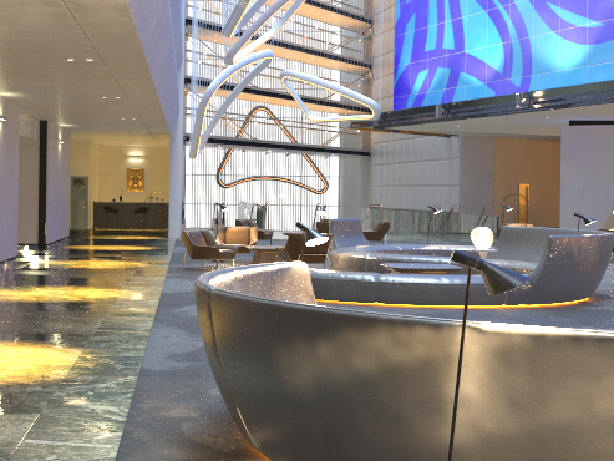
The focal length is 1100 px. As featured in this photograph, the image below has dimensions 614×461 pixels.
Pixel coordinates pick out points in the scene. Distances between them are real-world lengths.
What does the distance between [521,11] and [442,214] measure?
16801mm

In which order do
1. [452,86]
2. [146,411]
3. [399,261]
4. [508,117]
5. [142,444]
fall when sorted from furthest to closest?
1. [452,86]
2. [508,117]
3. [399,261]
4. [146,411]
5. [142,444]

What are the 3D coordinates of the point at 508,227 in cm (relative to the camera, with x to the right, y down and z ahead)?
(349, -6, 1963)

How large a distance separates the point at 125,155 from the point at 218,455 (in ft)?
135

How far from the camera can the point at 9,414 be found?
7.38m

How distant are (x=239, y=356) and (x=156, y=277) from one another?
1387 cm

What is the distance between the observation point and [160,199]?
47.0 metres

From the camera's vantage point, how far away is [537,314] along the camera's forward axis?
14.5 meters

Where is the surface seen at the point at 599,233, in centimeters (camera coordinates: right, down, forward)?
(453, 4, 1768)

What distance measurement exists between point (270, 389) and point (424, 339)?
1082mm

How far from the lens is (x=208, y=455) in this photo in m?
6.38

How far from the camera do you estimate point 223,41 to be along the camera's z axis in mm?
53405

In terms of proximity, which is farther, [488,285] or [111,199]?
[111,199]

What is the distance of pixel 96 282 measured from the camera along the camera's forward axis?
18147 millimetres

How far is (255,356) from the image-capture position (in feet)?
18.4

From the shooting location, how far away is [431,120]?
137ft

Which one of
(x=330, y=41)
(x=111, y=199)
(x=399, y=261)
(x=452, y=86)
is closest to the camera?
(x=399, y=261)

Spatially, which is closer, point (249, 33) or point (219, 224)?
point (249, 33)

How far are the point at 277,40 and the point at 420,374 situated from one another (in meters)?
51.0

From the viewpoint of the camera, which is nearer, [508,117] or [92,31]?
[92,31]

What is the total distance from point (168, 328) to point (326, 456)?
22.8ft

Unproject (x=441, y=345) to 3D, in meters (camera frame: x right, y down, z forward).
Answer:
(0.56, 0.49, 4.76)

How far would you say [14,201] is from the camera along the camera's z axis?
24023mm
